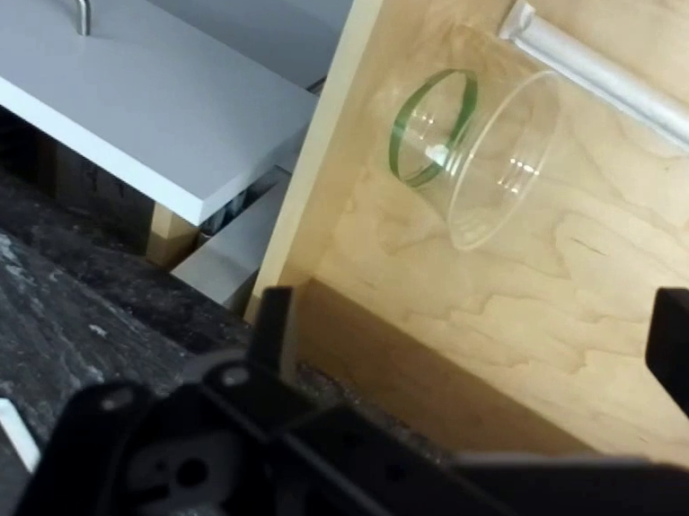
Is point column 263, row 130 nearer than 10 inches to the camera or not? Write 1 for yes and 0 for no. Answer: 0
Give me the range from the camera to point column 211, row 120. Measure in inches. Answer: Approximately 16.2 inches.
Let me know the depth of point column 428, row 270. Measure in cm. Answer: It's about 44.3 centimeters away.
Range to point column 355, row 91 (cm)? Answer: Its depth is about 31.0 centimeters.
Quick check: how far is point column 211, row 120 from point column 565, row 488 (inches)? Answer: roughly 14.2 inches
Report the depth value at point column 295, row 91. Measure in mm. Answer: The camera is 467 millimeters from point column 295, row 91.
